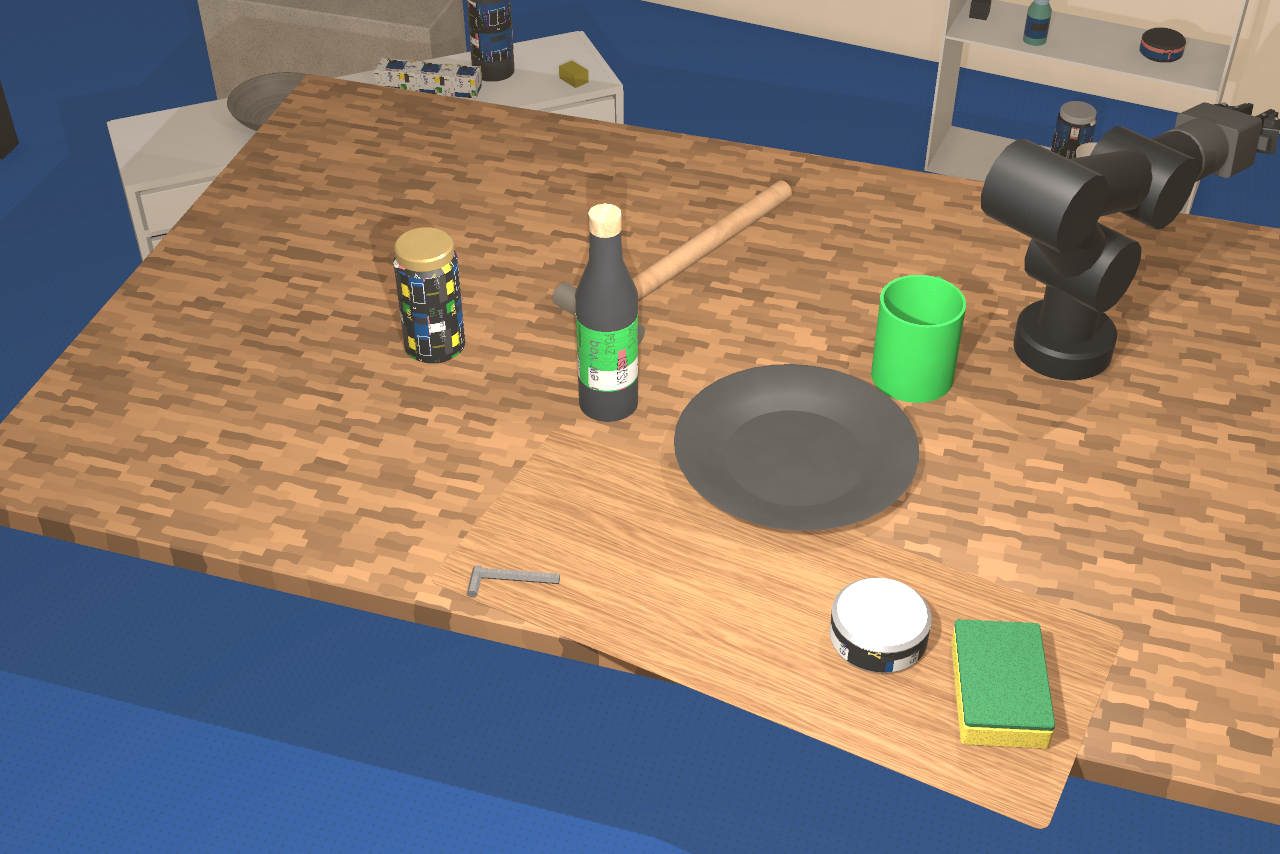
distance camera the jar @ (429, 295)
(A) 3.15m (B) 0.85m (C) 6.07m (D) 1.63m
=> (D) 1.63m
What's the z-distance of the spot at (1015, 338) from the camera?
(A) 1.70m (B) 1.01m
=> (A) 1.70m
Check which of the can @ (880, 625) and the spot at (189, 251) is farther from the camera.
(A) the spot at (189, 251) (B) the can @ (880, 625)
=> (A) the spot at (189, 251)
From the jar @ (429, 295), how far is the can @ (880, 625)?
(A) 0.83m (B) 0.57m (C) 0.39m (D) 0.26m
=> (B) 0.57m
Can you tell me which is farther away, the spot at (218, 705) or the bottle @ (607, 323)?
(A) the bottle @ (607, 323) (B) the spot at (218, 705)
=> (B) the spot at (218, 705)
Where along the depth axis is the hex key @ (507, 575), counting from the camera?
(A) 1.47m (B) 0.52m (C) 0.73m (D) 1.04m
=> (A) 1.47m
Can you tell how far the spot at (839, 461) is from the camera?
(A) 1.07m (B) 1.58m
=> (B) 1.58m
